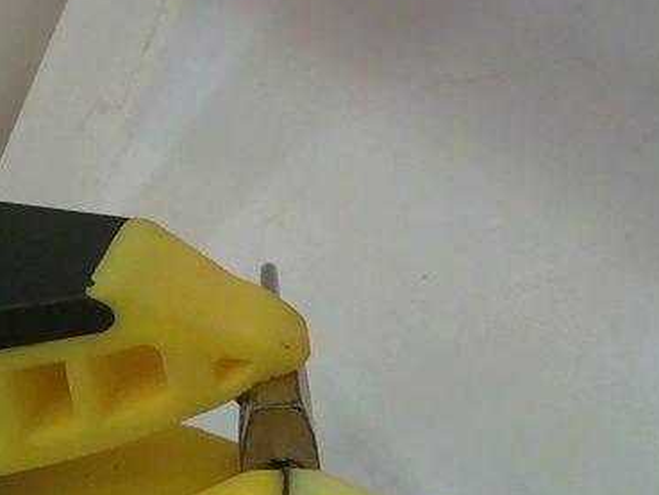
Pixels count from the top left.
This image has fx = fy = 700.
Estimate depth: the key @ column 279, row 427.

approximately 10.4 cm

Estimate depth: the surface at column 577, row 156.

approximately 21.2 cm

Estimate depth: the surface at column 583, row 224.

approximately 20.5 cm

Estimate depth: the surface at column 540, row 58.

approximately 23.0 cm

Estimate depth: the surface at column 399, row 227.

approximately 25.5 cm

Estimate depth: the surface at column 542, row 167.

approximately 21.9 cm

